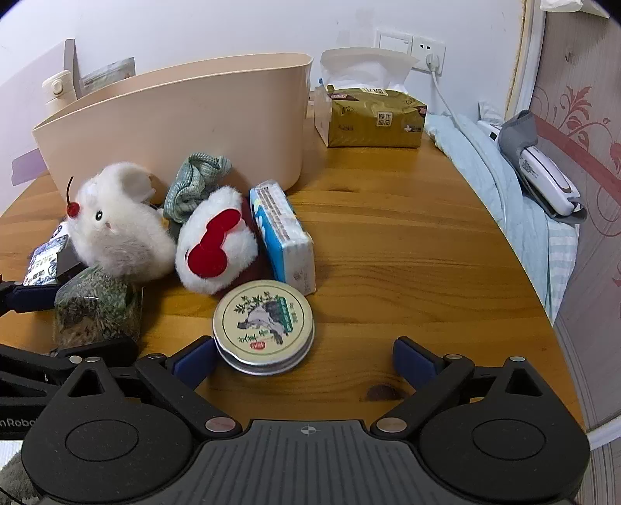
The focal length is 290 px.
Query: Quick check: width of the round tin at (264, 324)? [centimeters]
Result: 4.7 cm
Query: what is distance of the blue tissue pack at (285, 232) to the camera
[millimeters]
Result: 153 mm
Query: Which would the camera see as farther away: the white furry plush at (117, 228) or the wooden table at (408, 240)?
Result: The wooden table
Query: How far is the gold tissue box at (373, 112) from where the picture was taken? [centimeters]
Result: 30.7 cm
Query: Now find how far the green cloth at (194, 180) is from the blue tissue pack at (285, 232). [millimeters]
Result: 73 mm
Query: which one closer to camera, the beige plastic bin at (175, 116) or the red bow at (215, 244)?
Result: The red bow
